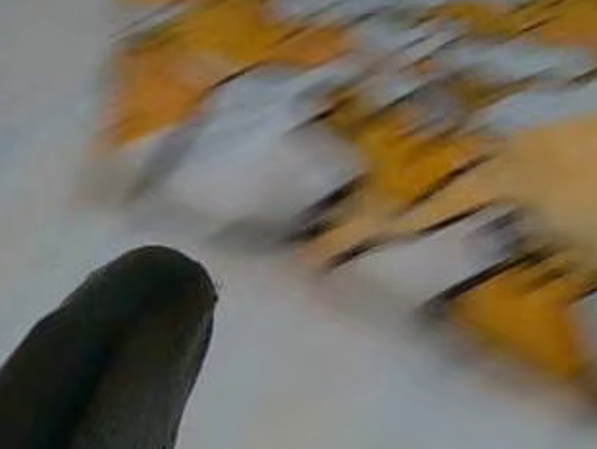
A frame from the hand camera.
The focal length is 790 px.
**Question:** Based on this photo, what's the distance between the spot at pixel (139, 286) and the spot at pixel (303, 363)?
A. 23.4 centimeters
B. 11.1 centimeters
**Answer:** A. 23.4 centimeters

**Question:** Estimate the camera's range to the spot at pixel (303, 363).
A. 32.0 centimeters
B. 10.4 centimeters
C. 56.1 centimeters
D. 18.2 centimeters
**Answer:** A. 32.0 centimeters

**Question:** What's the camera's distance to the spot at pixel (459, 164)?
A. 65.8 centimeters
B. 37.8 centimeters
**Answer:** B. 37.8 centimeters

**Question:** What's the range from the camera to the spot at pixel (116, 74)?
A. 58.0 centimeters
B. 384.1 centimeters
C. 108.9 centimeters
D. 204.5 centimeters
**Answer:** A. 58.0 centimeters

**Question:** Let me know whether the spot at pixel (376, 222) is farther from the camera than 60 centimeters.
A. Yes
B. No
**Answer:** B. No

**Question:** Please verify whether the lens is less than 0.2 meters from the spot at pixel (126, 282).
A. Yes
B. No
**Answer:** A. Yes

